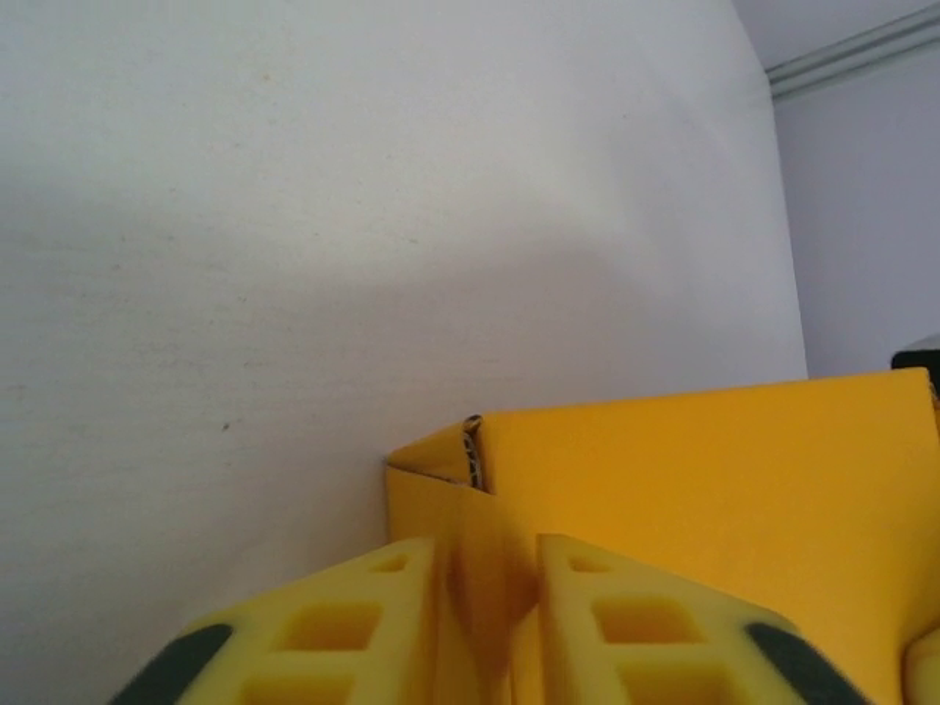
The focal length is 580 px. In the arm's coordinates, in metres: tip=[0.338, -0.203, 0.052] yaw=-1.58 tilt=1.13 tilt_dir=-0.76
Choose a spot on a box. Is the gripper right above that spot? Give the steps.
Box: at (705, 485)
Where the gripper would land: (477, 566)
Gap right in the picture ≈ 0.041 m
Gap up in the picture ≈ 0.013 m
Picture right, in the arm's axes = (cos(yaw), sin(yaw)) = (cos(-1.58), sin(-1.58)) = (-0.009, -1.000)
Picture up, in the arm's axes = (-sin(yaw), cos(yaw)) = (1.000, -0.009)
Move = gap right · picture right + gap up · picture up = 0.041 · (-0.009, -1.000) + 0.013 · (1.000, -0.009) = (0.013, -0.041) m
Target = tip + move = (0.338, -0.203) + (0.013, -0.041) = (0.351, -0.244) m
Distance to move = √(0.013² + (-0.041)²) = 0.043 m
Lined up (within 0.02 m)? 0.043 ≥ 0.02, so no
